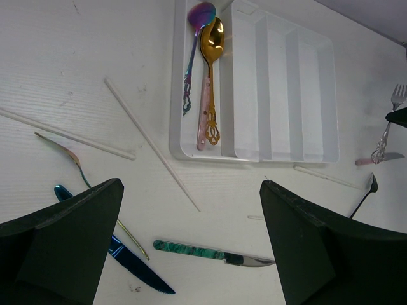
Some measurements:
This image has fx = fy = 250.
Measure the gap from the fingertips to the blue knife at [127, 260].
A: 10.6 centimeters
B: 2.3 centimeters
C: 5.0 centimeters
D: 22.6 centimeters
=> D
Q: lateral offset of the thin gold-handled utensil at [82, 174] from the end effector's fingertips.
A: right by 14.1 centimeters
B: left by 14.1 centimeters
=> B
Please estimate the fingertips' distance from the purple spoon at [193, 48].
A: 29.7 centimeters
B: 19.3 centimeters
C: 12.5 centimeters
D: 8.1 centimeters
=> A
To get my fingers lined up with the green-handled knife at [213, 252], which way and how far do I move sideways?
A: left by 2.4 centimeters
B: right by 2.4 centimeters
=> B
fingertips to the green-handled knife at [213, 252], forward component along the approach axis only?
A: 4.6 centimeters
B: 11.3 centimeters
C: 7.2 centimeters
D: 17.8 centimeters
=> A
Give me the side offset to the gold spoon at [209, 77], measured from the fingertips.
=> right by 1.8 centimeters
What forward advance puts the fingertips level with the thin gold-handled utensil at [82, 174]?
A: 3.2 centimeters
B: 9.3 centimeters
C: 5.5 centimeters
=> B
